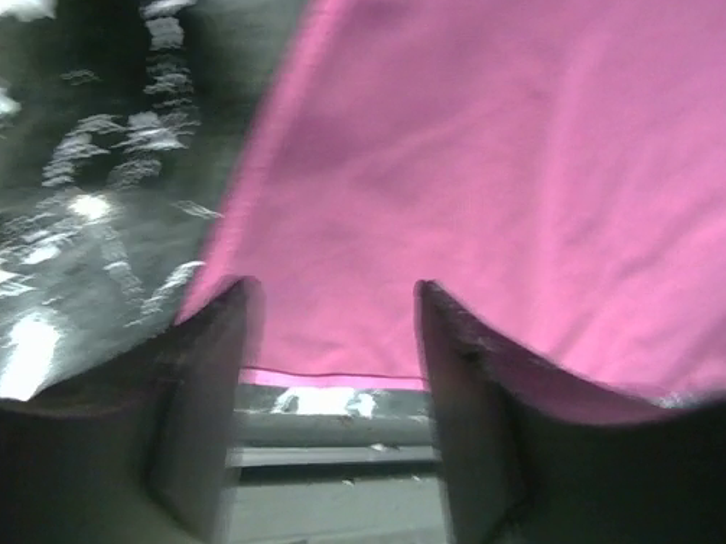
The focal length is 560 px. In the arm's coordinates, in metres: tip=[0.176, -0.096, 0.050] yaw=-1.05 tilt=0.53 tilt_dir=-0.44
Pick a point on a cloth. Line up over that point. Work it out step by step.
Cloth: pixel (533, 110)
Going straight down, the gripper lands at: (280, 211)
Error right in the picture ≈ 0.099 m
Error up in the picture ≈ 0.020 m
Picture right, in the arm's axes = (cos(yaw), sin(yaw)) = (cos(-1.05), sin(-1.05)) = (0.498, -0.867)
Picture up, in the arm's axes = (-sin(yaw), cos(yaw)) = (0.867, 0.498)
Move = error right · picture right + error up · picture up = 0.099 · (0.498, -0.867) + 0.020 · (0.867, 0.498) = (0.067, -0.076) m
New position = tip + move = (0.176, -0.096) + (0.067, -0.076) = (0.243, -0.172) m
Length of the move = √(0.067² + (-0.076)²) = 0.101 m
Lined up before the move (within 0.02 m)? 0.101 ≥ 0.02, so no
